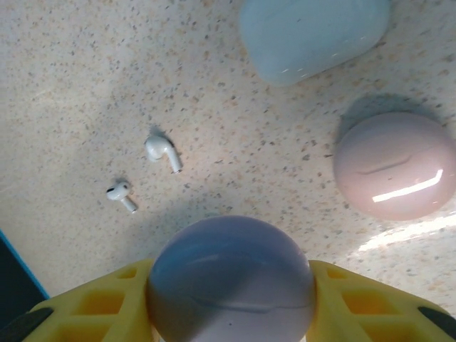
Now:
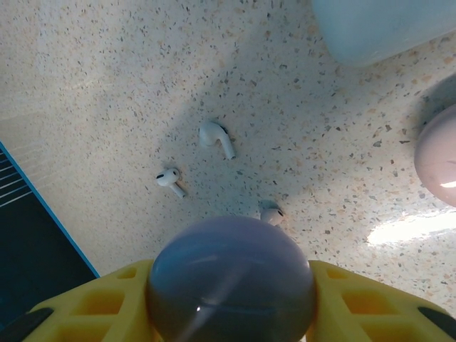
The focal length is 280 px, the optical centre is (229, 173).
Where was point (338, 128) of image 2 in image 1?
[271, 143]
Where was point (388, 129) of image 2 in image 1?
[314, 144]
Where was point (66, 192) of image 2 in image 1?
[16, 208]
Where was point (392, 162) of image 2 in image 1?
[319, 174]
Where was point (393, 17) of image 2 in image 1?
[303, 43]
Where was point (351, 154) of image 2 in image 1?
[285, 168]
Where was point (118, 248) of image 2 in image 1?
[71, 267]
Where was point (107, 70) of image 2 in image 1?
[58, 83]
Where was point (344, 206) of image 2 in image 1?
[282, 218]
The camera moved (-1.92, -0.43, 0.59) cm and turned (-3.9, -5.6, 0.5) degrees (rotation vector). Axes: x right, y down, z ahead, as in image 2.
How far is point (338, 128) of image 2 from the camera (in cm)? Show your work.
In image 1: (271, 143)
Lens distortion: small
Without the rotation = (271, 143) rotated by (3.9, 5.6, -0.5) degrees = (300, 122)
Parallax in x = 300 - 338 = -38 px
Pixels from centre = 300 - 229 = 71 px
Depth = (focal length * move right - pixels from centre * move ahead) / parallax = (280 * (-1.92) - 71 * 0.59) / (-38) = (-537.6 - 41.89) / (-38) = -579.49 / (-38) = 15.2 cm
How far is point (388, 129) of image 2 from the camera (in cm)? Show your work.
In image 1: (314, 144)
Lens distortion: small
Without the rotation = (314, 144) rotated by (3.9, 5.6, -0.5) degrees = (346, 122)
Parallax in x = 346 - 388 = -42 px
Pixels from centre = 346 - 229 = 117 px
Depth = (focal length * move right - pixels from centre * move ahead) / parallax = (280 * (-1.92) - 117 * 0.59) / (-42) = (-537.6 - 69.03) / (-42) = -606.63 / (-42) = 14.4 cm
